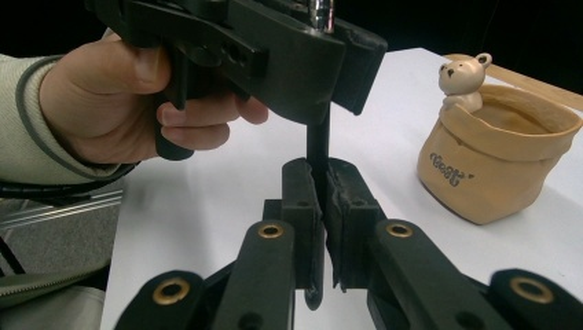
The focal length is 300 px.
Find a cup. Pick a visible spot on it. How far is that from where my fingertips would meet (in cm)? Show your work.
Where the fingertips would meet: at (314, 182), depth: about 11.2 cm
Cup: at (451, 167), depth: about 21.1 cm
Forward = object depth - fingertip depth = 21.1 - 11.2 = 9.9 cm
Right of the fingertips: about 10.5 cm
Down from the fingertips: about -0.5 cm
Total distance = sqrt(forward^2 + right^2 + down^2) = sqrt(9.9^2 + 10.5^2 + (-0.5)^2) = 14.4 cm
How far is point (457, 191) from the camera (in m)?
0.21
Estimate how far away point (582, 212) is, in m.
0.23
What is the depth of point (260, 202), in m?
0.24
